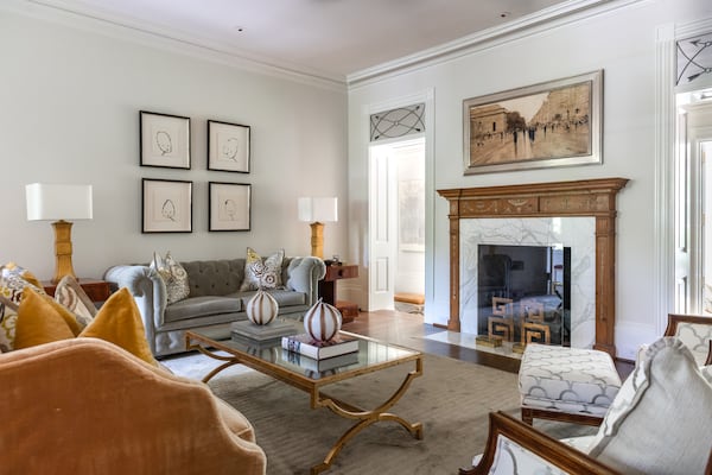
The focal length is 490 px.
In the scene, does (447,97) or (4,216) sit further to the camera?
(447,97)

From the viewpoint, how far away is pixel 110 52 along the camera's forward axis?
14.7ft

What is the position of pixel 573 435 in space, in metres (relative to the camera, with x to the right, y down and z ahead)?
(1.10, 1.00, 2.48)

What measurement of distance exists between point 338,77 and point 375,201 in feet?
5.35

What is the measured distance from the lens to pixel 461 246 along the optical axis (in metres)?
5.07

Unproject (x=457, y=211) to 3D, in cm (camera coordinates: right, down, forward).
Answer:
(105, -26, 506)

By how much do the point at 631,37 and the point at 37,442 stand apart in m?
4.61

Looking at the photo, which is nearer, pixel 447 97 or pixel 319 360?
pixel 319 360

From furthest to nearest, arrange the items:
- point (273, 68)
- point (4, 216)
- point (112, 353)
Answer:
point (273, 68)
point (4, 216)
point (112, 353)

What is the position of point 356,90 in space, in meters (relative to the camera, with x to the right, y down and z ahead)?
(0.01, -1.89, 6.29)

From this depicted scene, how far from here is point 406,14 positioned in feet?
14.5

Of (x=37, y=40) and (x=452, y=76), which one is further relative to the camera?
(x=452, y=76)

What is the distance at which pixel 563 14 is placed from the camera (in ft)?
14.0

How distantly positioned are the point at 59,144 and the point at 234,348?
2829 millimetres

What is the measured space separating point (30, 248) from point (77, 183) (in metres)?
0.67

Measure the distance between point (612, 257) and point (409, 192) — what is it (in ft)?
14.1

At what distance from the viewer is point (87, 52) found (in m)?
4.36

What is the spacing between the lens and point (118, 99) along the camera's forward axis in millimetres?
4543

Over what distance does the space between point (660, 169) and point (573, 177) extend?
0.68 metres

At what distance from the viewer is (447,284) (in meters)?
5.31

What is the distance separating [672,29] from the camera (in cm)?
374

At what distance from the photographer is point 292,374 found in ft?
7.30

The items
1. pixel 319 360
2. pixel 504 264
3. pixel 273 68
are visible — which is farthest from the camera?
pixel 273 68
